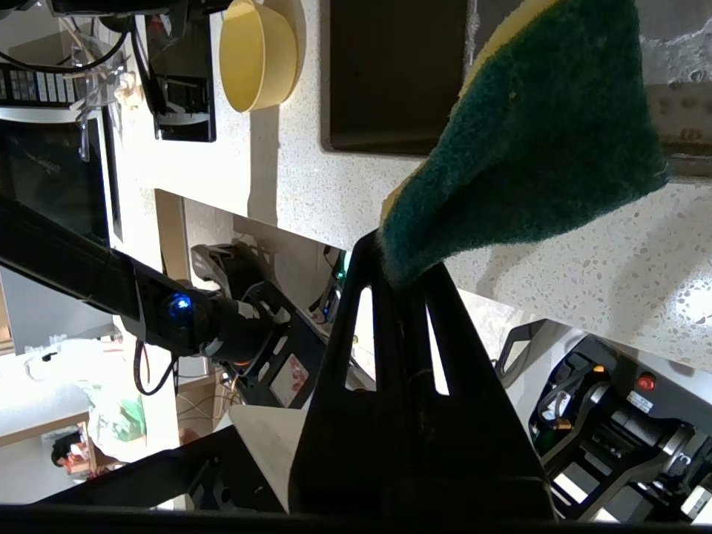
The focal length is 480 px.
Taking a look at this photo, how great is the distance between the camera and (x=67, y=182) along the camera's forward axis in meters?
1.246

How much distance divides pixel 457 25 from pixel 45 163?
1.106 m

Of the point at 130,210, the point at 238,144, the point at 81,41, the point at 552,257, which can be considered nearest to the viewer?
the point at 552,257

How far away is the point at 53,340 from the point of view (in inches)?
65.05

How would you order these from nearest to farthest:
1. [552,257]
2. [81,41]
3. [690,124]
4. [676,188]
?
[676,188] → [552,257] → [690,124] → [81,41]

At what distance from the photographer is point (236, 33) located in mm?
565

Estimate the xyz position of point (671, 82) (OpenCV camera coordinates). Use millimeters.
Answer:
(278, -163, 420)

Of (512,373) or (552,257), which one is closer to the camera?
(552,257)

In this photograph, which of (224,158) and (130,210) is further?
(130,210)

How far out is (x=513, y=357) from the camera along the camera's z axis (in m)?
1.115

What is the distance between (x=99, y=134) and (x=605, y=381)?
1.342 meters

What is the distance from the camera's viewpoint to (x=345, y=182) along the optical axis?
1.600 ft

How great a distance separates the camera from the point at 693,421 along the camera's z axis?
817 millimetres

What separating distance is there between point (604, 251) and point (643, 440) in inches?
31.73

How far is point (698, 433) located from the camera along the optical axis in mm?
873

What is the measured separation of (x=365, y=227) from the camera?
472 mm

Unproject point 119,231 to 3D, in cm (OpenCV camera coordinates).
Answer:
(-68.9, -10.3, 136.4)

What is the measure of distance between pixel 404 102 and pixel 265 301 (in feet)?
1.113

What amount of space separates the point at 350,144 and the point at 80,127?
99.9cm

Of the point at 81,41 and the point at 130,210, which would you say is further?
the point at 130,210

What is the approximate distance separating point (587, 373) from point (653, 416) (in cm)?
14.1

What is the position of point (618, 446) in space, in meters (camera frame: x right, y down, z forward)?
(0.505, 0.344, 0.915)

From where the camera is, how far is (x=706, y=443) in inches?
34.48
